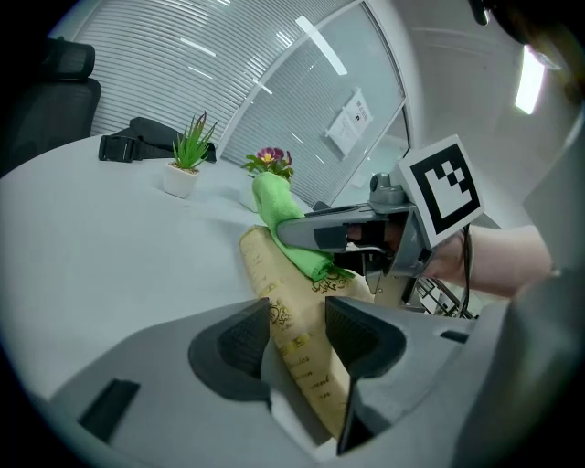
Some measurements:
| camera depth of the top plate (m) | no top plate in view |
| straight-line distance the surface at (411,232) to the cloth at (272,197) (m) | 0.133 |
